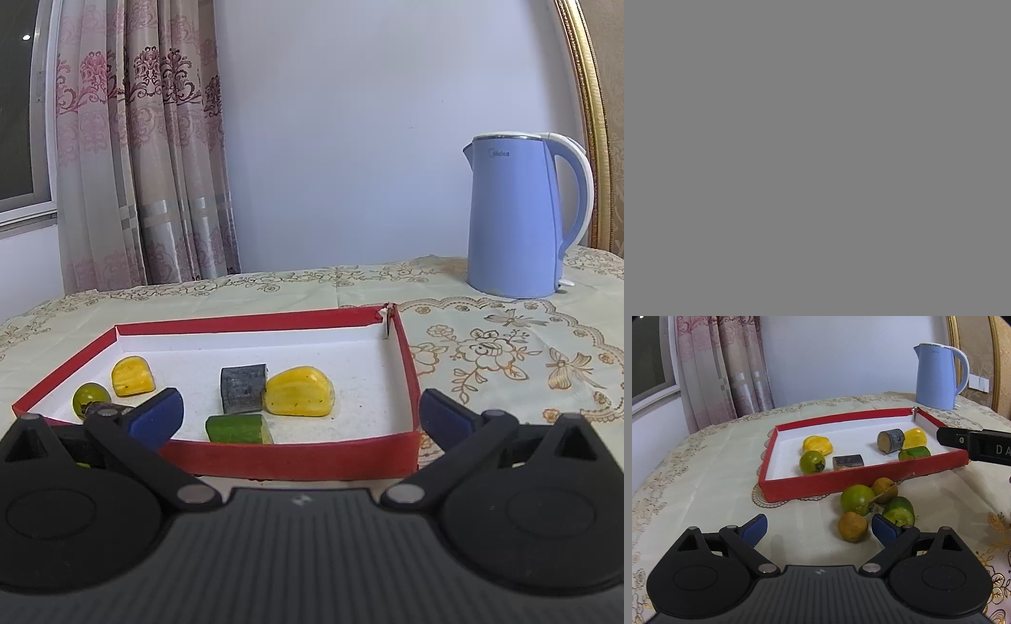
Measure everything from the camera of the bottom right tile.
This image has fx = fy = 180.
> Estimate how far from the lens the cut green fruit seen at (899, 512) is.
approximately 0.142 meters
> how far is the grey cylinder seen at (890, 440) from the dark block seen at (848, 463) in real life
approximately 0.094 meters
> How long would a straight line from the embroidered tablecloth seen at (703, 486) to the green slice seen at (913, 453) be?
approximately 0.331 meters
